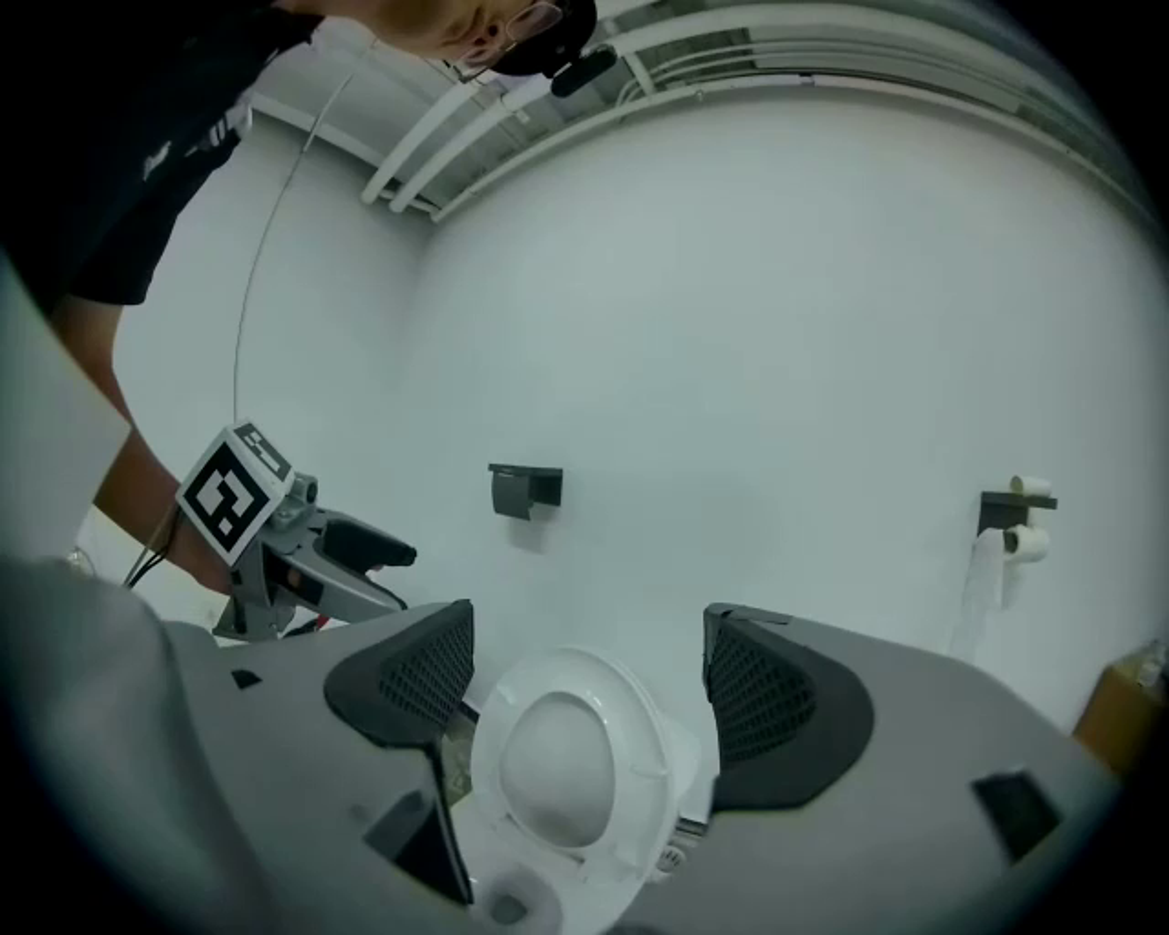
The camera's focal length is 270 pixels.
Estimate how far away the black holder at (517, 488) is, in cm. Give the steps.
True size ≈ 17.9 cm
Edge pixels: (492, 492), (561, 492)
Size in the image = 561 - 492 = 69 px
Distance = focal length * true size / size in the image = 270 * 17.9 / 69 = 70.0 cm
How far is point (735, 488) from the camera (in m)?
0.510
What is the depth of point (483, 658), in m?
0.860
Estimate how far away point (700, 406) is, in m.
0.550
